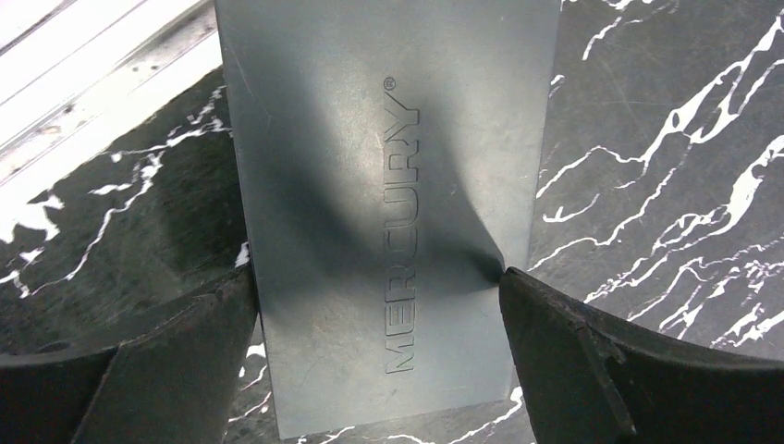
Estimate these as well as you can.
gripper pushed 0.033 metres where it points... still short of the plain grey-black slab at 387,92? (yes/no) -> No.
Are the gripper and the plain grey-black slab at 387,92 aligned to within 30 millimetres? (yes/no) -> No.
